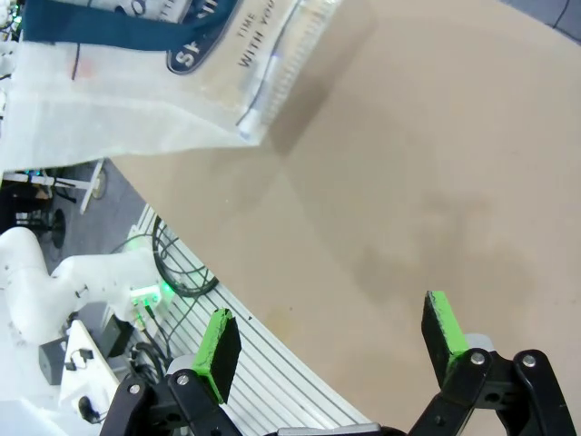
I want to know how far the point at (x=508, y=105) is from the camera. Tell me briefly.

Approximately 30.3 centimetres.

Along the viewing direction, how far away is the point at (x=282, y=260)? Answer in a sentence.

I'd say 44.5 centimetres.

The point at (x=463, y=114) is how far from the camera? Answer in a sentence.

The point at (x=463, y=114) sits about 33.1 centimetres away.

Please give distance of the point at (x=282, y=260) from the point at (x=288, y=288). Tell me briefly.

About 3.9 centimetres apart.

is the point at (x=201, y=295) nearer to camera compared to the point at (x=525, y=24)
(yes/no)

no

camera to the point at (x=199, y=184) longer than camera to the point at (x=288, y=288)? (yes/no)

yes

